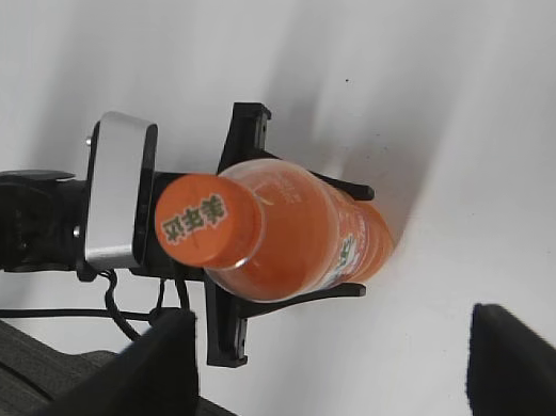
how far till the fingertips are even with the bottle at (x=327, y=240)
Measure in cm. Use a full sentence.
The forward offset of the bottle at (x=327, y=240) from the gripper's fingertips along the approach axis is 10.3 centimetres.
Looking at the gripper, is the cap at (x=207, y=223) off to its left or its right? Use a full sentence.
Compared with the jaws, the cap at (x=207, y=223) is off to the left.
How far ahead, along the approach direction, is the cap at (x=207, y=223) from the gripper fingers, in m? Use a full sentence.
The cap at (x=207, y=223) lies ahead of the gripper tips, along the gripper axis, by 0.058 metres.
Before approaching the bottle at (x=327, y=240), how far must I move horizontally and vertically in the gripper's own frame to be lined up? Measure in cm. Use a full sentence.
To line the gripper up with the bottle at (x=327, y=240) in its own frame, it should move 0.1 centimetres left and 2.1 centimetres down.
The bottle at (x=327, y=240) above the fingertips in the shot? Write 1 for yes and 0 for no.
1.
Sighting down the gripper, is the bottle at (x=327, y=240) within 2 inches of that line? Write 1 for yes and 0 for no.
1
